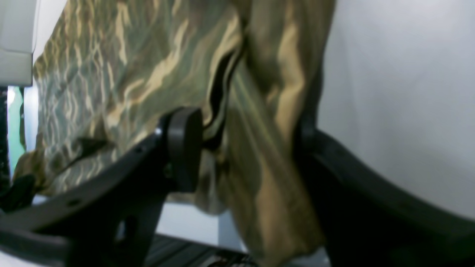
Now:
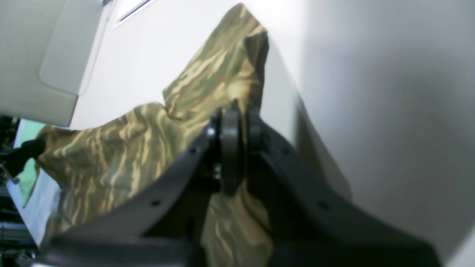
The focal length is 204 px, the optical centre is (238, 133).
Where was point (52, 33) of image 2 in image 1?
out of view
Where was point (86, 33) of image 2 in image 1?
out of view
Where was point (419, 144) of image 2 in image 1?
out of view
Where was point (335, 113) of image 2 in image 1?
out of view
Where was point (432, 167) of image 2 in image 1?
out of view
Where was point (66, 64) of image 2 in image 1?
[5, 20]
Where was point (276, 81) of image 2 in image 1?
out of view
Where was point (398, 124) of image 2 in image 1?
out of view
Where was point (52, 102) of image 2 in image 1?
[5, 60]
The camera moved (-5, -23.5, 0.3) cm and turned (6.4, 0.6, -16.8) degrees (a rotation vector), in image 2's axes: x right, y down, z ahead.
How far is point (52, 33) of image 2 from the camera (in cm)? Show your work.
Match in image 1: out of view, so can't triangulate
Depth by eye ≈ 57.2 cm
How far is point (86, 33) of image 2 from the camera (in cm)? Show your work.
Match in image 1: out of view, so can't triangulate
Depth by eye ≈ 63.0 cm
